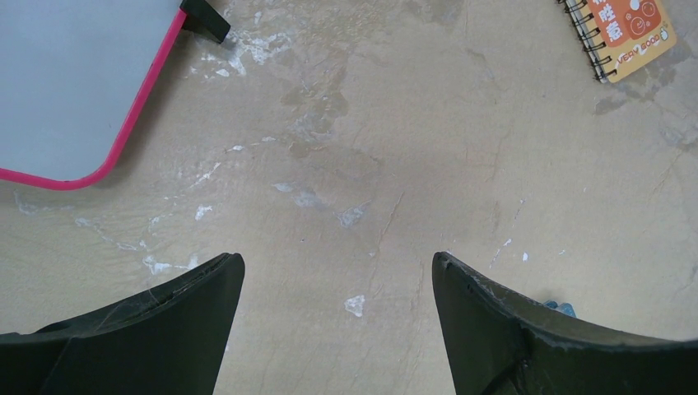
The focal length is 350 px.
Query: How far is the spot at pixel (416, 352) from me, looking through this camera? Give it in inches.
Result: 11.3 in.
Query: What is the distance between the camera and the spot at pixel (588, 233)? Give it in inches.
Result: 12.3 in.
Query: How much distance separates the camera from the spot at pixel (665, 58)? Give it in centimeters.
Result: 31.7 cm.
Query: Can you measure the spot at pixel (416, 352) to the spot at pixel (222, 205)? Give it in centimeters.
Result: 19.2 cm.
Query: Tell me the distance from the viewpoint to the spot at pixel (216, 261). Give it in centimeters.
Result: 12.6 cm.
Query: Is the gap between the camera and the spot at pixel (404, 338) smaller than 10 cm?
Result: No.
